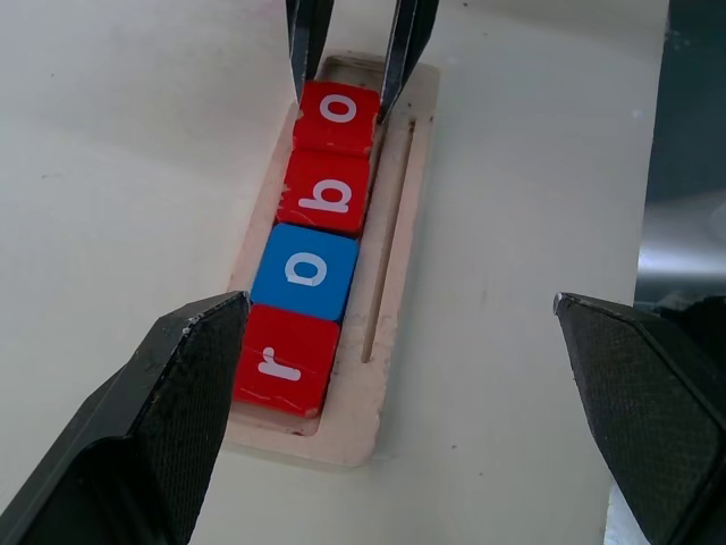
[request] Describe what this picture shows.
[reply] A robot gripper is above a pale table where a wooden tray holds a row of three red blocks and one blue block with white letters, and the tips of another dark tool are beside the top block.
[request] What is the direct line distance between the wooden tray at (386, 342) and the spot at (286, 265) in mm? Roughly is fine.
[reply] 42
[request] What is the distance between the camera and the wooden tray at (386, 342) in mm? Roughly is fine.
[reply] 148
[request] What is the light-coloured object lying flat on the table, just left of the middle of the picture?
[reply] A wooden tray
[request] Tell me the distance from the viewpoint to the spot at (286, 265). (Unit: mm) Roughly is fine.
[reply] 151
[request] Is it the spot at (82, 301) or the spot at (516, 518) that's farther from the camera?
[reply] spot at (82, 301)
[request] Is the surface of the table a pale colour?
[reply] Yes, it is.
